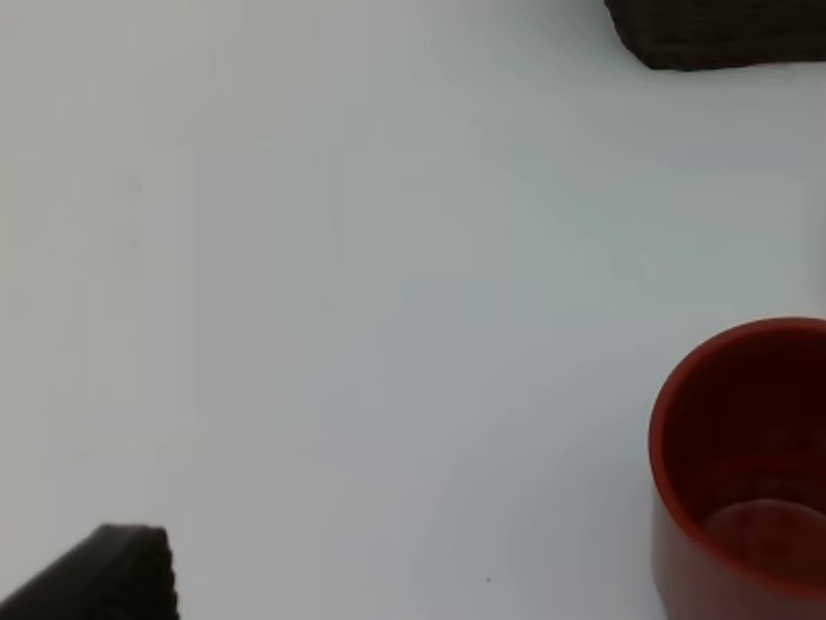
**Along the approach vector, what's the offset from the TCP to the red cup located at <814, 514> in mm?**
232 millimetres

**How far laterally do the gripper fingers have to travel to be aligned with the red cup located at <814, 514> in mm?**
83 millimetres right

